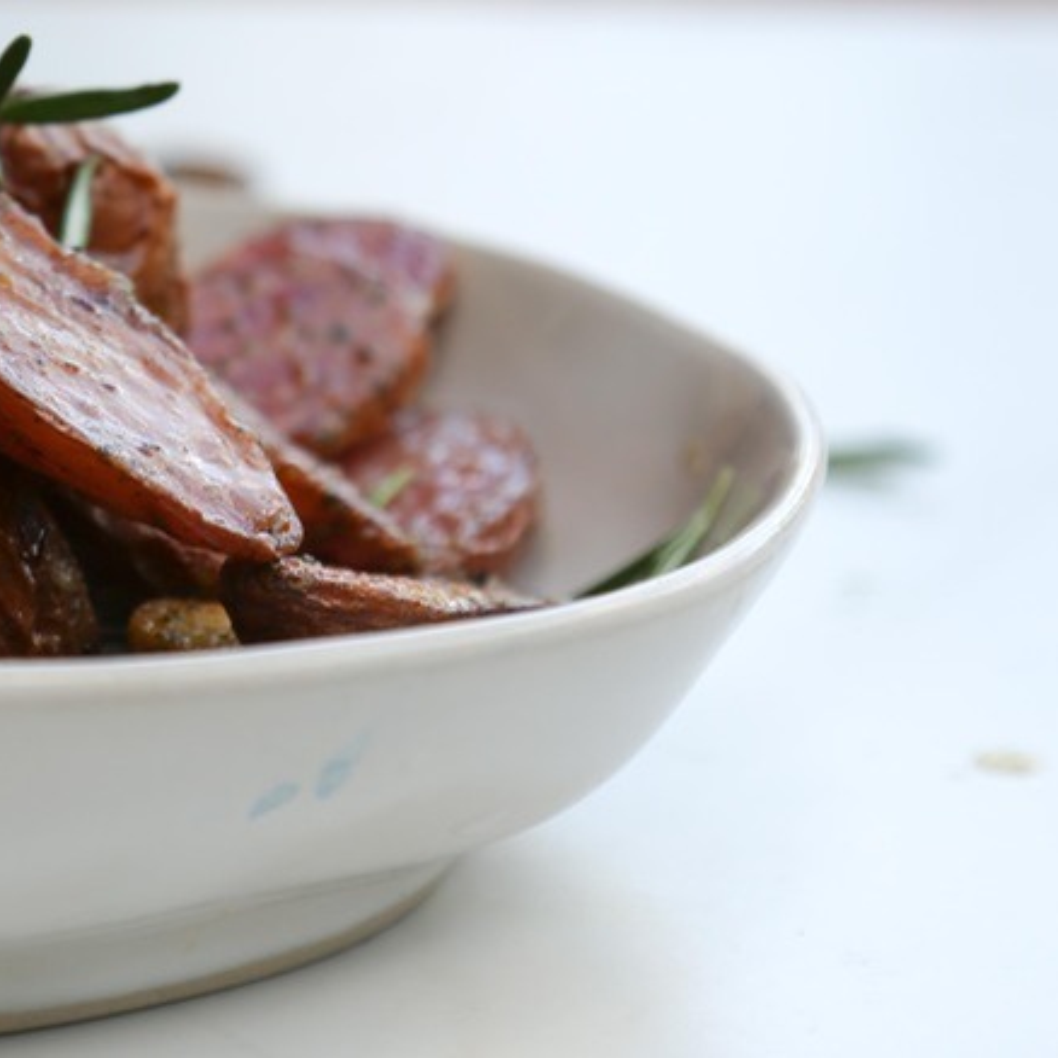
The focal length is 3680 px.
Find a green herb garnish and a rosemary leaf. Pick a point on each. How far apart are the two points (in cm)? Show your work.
Green herb garnish: pixel (672, 542), depth: about 38.4 cm
Rosemary leaf: pixel (85, 105), depth: about 36.7 cm
Offset in the image plane: about 7.5 cm
Depth offset = 38.4 - 36.7 = 1.7 cm
Straight-line distance = sqrt(offset in the image plane^2 + depth offset^2) = sqrt(7.5^2 + 1.7^2) = 7.7 cm
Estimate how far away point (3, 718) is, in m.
0.289
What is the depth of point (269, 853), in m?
0.309
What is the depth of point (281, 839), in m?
0.308
